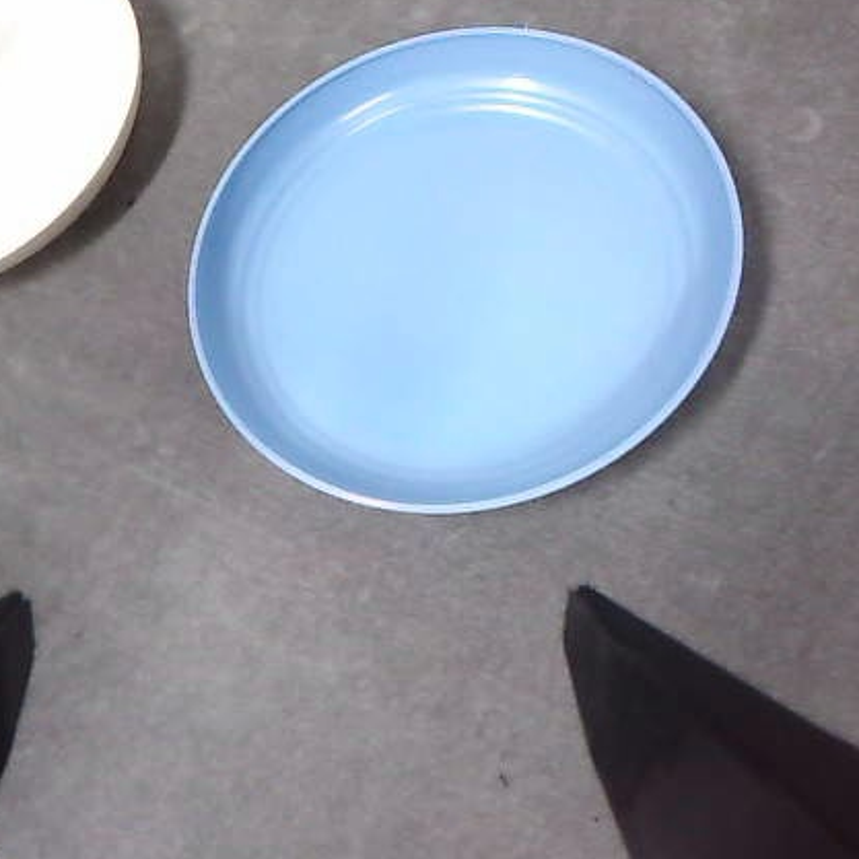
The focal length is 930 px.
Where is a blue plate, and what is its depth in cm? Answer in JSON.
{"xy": [468, 256], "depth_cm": 36.1}
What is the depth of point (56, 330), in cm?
40.9
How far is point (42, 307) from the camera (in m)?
0.416
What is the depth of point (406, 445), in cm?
33.9
